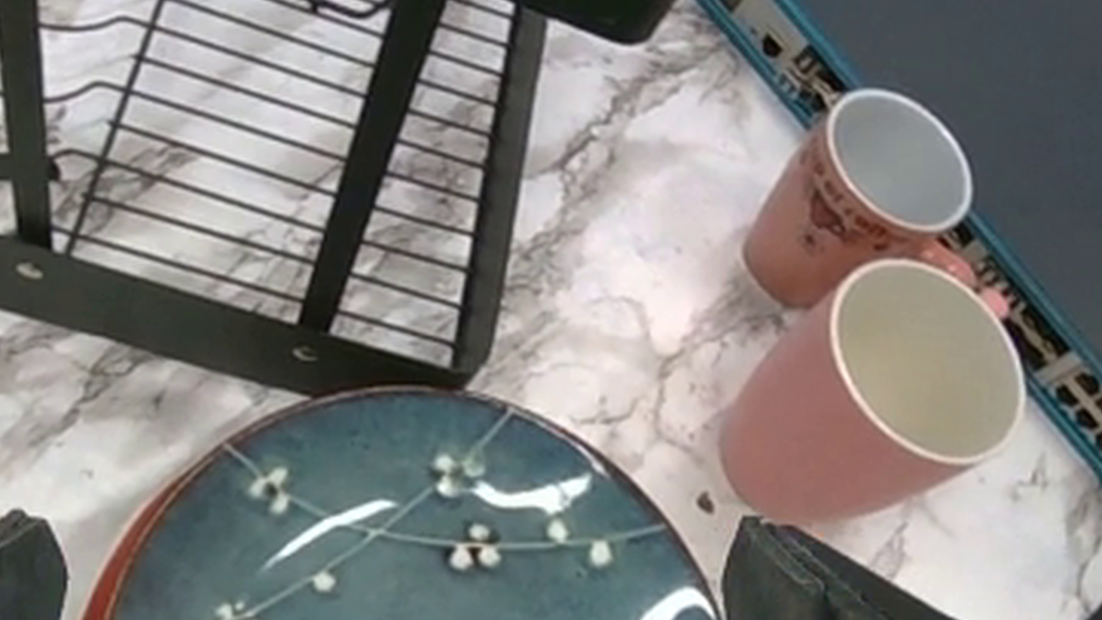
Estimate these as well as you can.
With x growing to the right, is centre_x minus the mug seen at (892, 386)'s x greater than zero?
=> No.
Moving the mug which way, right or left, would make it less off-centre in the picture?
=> Left.
